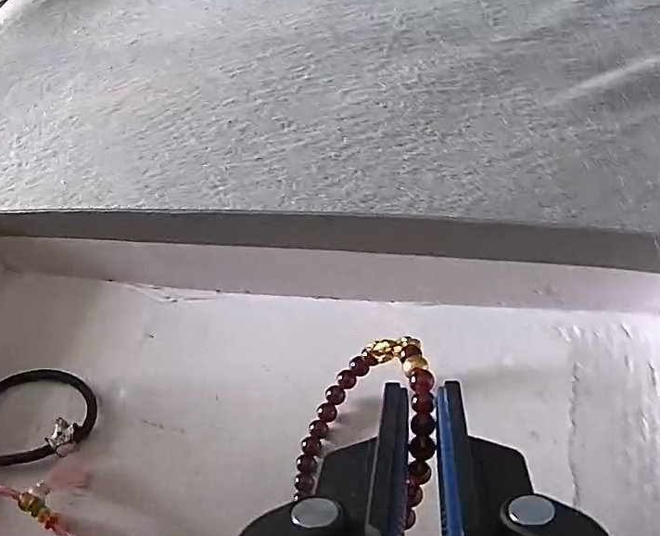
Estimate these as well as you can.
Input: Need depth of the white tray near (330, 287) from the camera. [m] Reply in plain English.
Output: About 0.187 metres.
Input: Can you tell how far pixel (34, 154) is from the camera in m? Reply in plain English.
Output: It's about 0.316 metres away.
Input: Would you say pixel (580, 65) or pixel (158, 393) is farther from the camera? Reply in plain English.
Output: Pixel (580, 65) is the farther one.
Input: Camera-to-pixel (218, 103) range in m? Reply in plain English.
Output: Depth: 0.308 metres.
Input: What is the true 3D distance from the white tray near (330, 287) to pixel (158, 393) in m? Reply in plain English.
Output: Roughly 0.068 metres.
